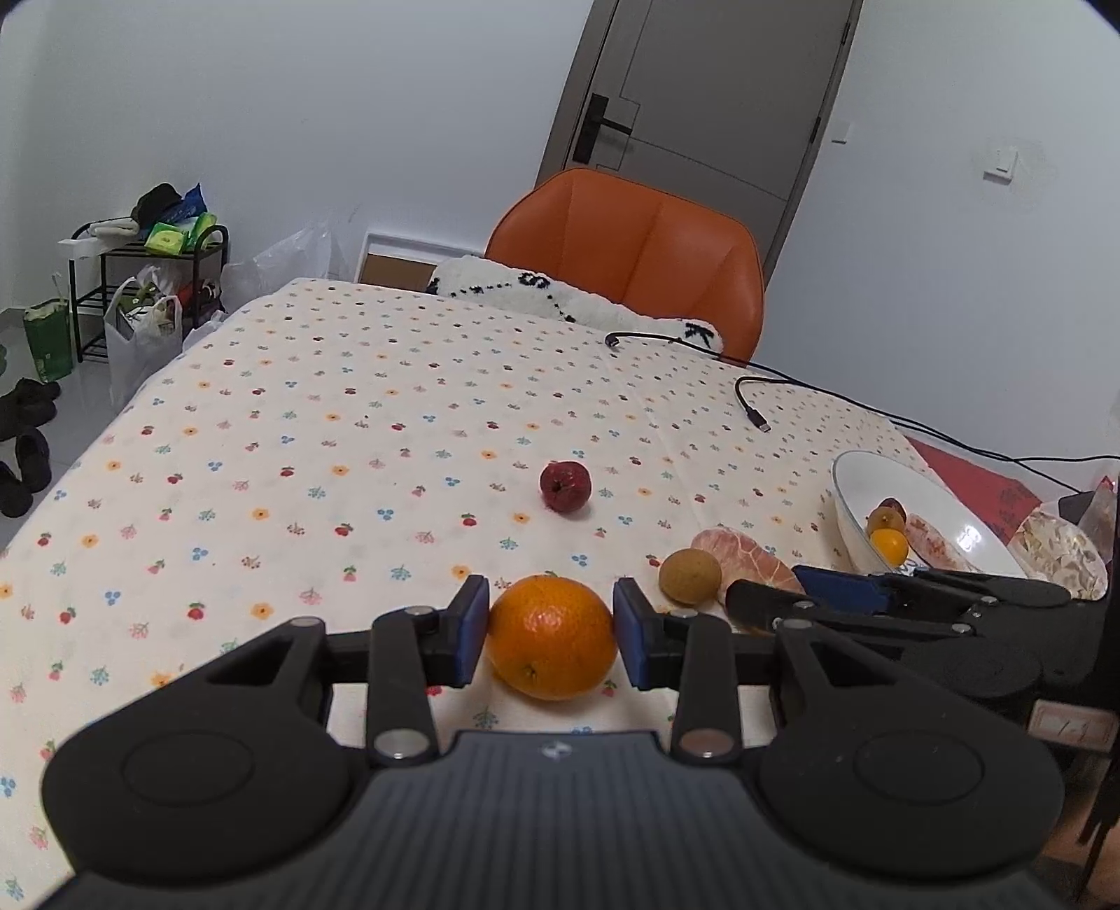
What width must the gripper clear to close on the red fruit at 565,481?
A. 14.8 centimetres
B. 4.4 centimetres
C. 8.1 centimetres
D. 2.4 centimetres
D
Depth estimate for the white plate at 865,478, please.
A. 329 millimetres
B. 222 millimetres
A
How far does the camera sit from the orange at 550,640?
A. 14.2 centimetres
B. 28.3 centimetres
A
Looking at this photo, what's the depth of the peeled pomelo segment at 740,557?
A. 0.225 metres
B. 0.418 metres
A
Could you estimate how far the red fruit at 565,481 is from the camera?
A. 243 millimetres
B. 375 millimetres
A
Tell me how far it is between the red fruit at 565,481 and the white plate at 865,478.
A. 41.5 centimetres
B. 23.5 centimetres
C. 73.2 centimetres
B
